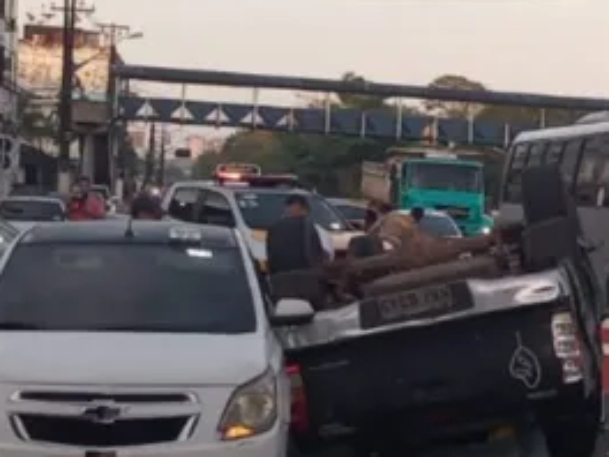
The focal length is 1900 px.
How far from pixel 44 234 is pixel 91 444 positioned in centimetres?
221

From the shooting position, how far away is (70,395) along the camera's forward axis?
922 centimetres

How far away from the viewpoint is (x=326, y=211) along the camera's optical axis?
27697 millimetres

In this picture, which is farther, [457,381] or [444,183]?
[444,183]

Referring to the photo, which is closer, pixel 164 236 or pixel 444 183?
pixel 164 236

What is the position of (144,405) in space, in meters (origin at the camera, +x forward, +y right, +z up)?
(9.22, -0.78, -0.86)

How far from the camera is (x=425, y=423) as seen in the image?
1077cm

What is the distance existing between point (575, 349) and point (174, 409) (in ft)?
8.97

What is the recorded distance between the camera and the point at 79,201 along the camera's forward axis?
27.5 meters

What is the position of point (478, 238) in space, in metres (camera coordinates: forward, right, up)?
(13.04, 1.20, -0.07)

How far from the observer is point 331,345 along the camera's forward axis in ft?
35.4

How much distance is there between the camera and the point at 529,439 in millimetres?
11690

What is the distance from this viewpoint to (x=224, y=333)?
33.4 ft

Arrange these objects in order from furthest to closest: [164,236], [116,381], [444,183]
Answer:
[444,183] → [164,236] → [116,381]

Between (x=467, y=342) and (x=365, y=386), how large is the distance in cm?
63

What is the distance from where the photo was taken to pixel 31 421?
364 inches

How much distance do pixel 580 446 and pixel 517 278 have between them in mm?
1344

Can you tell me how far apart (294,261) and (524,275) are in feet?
14.7

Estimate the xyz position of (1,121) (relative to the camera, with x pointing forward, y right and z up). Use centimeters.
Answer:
(7690, -1230, 435)

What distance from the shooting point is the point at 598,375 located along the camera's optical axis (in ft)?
37.1

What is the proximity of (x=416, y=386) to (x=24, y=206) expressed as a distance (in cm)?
2727

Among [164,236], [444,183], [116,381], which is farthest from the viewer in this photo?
[444,183]
